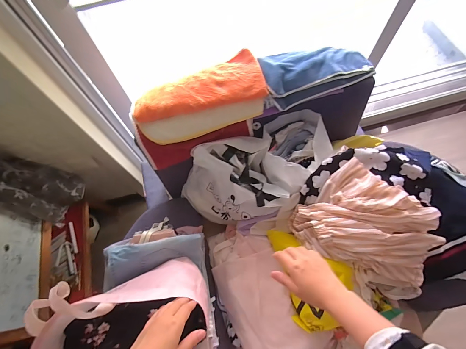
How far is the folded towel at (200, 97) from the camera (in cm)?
73.2
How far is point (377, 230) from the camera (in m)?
0.578
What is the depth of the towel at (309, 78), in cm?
75.0
